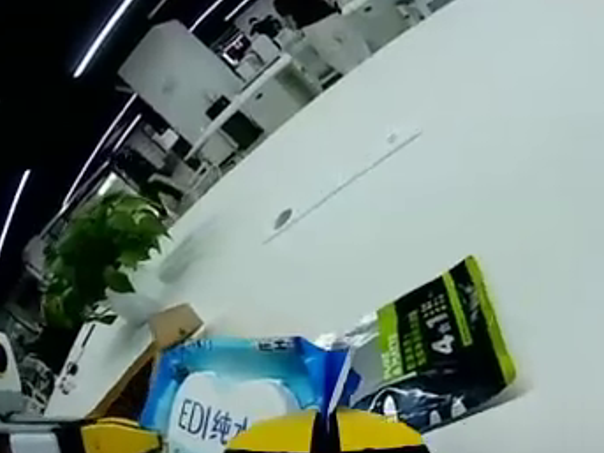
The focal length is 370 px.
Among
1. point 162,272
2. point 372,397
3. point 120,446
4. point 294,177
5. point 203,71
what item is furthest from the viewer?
point 203,71

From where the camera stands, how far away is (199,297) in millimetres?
644

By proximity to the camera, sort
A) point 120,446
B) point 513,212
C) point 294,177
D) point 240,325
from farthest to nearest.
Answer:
point 294,177
point 240,325
point 513,212
point 120,446

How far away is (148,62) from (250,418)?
19.948ft

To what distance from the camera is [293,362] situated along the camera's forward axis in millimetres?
143

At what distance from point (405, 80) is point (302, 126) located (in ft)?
1.116

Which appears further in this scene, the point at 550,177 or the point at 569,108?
the point at 569,108

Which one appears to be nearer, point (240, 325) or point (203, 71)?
point (240, 325)

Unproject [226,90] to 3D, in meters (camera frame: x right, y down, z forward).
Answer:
(-1.192, -2.119, 5.454)

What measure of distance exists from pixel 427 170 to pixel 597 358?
28.8 centimetres

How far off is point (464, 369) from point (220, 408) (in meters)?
0.150

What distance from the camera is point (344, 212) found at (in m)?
0.472

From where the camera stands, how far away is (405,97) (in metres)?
0.586

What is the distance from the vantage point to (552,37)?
38.4cm

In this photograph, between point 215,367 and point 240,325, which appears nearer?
point 215,367

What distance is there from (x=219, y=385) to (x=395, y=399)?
0.128 metres

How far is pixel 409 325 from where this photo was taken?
0.882ft

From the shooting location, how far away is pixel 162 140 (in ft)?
18.961

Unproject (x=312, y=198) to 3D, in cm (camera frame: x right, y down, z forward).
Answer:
(1.6, -4.4, 57.2)

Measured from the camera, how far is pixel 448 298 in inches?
10.23

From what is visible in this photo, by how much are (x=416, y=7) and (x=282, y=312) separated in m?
2.495

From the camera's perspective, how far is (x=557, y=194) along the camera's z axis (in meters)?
0.243

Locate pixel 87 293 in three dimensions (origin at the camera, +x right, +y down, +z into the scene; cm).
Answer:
(-46.1, 13.6, 69.0)
